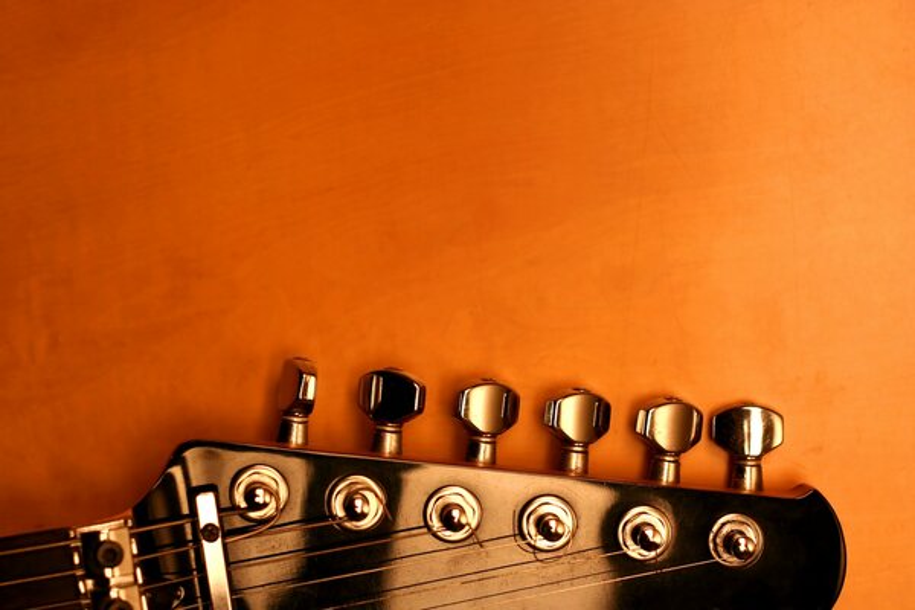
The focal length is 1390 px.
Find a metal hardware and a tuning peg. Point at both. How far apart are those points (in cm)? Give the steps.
Metal hardware: at (299, 404), depth ≈ 36.6 cm
Tuning peg: at (748, 441), depth ≈ 38.6 cm
Gap in the image plane ≈ 12.3 cm
Depth gap = 38.6 − 36.6 = 2.0 cm
Straight-line distance = √(gap in the image plane² + depth gap²) = √(12.3² + 2.0²) = 12.5 cm
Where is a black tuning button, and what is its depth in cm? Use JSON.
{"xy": [391, 406], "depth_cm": 36.8}
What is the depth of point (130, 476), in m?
0.390
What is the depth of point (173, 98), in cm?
39.6
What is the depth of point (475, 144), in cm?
39.7
